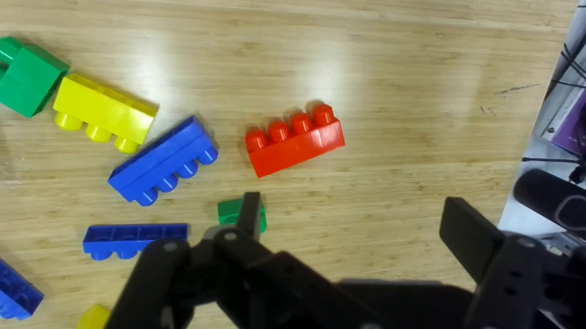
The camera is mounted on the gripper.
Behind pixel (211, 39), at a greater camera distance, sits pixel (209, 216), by 9.6 centimetres.
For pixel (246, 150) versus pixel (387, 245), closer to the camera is pixel (246, 150).
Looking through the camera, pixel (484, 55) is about 49.6 centimetres away.
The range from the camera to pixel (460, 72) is 49.7 centimetres.
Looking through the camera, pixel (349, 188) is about 53.5 centimetres away.
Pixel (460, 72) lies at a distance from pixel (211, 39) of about 35.8 centimetres.
